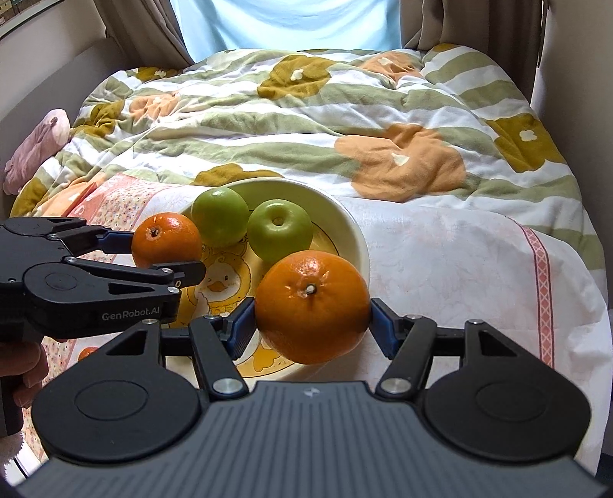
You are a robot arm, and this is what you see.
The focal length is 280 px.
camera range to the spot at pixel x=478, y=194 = 490mm
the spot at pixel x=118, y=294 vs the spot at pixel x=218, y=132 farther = the spot at pixel x=218, y=132
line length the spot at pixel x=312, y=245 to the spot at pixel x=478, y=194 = 418mm
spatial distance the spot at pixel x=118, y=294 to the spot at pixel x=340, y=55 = 1146mm
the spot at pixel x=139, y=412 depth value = 42mm
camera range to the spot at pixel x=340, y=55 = 966mm
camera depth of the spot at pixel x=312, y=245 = 250mm
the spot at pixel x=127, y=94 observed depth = 1000mm
